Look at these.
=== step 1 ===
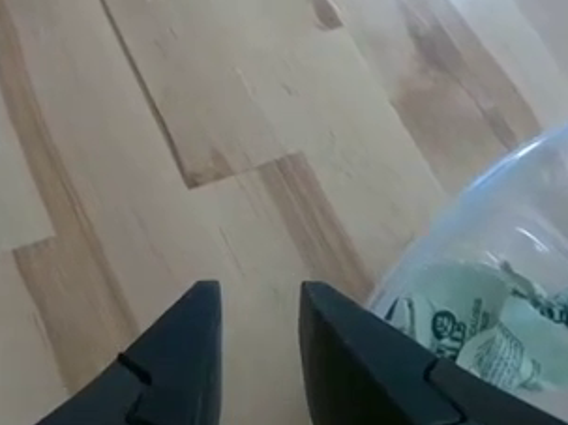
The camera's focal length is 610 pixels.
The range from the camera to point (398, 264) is 20.5cm.
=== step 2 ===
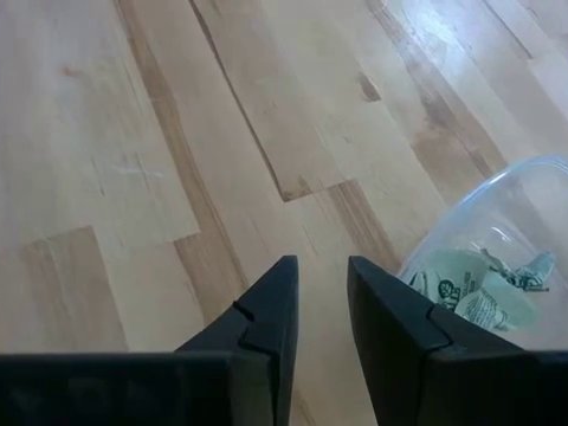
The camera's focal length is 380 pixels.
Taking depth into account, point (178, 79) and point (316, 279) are 13.2cm apart.
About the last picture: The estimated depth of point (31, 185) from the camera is 17.6cm.
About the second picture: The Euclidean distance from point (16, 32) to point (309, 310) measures 21.0cm.
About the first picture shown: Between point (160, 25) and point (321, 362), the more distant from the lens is point (160, 25).
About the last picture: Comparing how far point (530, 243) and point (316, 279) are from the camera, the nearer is point (316, 279).
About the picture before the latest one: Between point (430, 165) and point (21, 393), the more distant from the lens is point (430, 165).
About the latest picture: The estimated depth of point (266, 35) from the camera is 24.0cm.
